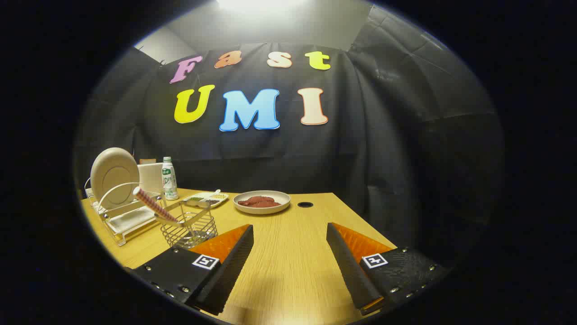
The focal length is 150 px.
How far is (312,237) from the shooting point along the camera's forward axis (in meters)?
0.27

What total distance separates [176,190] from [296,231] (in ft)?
1.73

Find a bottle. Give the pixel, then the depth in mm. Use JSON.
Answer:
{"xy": [169, 179], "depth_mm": 426}

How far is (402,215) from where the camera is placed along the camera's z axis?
1.598 ft

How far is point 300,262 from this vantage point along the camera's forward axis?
191 millimetres

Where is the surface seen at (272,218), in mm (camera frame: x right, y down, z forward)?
(-53, 151, 367)

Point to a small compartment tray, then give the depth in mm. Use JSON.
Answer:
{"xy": [206, 198], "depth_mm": 469}

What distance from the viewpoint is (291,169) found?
79.1 centimetres

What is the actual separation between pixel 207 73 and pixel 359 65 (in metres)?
1.12

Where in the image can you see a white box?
(150, 177)

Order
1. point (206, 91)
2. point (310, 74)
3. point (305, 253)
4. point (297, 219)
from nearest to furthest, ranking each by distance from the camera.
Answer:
1. point (305, 253)
2. point (297, 219)
3. point (206, 91)
4. point (310, 74)

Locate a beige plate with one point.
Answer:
(115, 177)

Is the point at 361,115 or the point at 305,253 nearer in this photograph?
the point at 305,253

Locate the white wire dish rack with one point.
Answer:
[127, 220]

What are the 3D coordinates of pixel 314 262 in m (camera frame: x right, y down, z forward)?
(0.035, 0.174, 0.190)

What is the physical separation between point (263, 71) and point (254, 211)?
979mm

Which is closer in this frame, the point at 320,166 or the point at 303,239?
the point at 303,239

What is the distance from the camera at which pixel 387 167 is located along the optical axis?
24.07 inches

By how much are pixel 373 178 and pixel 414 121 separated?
15.86 inches

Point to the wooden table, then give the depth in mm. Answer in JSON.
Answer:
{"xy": [288, 266], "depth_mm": 182}

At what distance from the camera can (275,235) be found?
0.28 meters

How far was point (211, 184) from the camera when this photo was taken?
2.430 ft

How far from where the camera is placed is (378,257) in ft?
0.21
